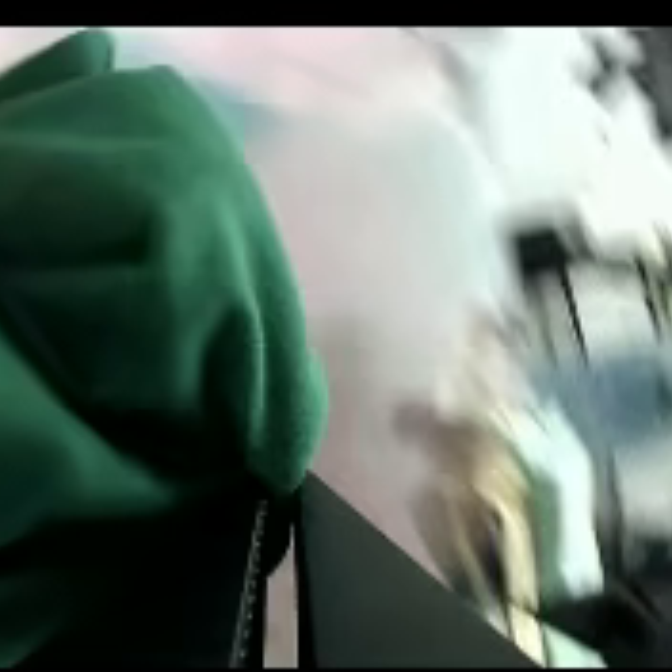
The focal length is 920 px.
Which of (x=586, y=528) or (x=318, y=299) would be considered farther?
(x=586, y=528)

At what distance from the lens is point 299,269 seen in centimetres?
82.0

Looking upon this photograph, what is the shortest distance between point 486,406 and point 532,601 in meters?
0.246

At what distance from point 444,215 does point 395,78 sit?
18.1 centimetres

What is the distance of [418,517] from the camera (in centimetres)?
95.6

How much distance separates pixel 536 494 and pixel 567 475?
0.044 metres

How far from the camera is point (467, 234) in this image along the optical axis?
4.092 feet

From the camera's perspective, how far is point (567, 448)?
1136 millimetres

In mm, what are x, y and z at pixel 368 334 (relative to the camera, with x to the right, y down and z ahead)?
(32, -2, 922)

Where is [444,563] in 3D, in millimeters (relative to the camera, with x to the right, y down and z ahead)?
(117, 246, 994)

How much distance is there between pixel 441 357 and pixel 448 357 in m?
0.021

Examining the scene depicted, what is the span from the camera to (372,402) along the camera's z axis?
0.908 meters

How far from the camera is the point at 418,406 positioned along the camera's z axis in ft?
3.288

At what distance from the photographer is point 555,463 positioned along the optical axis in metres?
1.093

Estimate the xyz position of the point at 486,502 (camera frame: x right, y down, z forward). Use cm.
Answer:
(17.9, 19.8, 109.8)

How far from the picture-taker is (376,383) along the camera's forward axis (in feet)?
3.033

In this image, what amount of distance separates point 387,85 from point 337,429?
0.470 m

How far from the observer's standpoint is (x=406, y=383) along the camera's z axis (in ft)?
3.233

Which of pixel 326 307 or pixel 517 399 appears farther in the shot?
pixel 517 399

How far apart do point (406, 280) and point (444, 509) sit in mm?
258
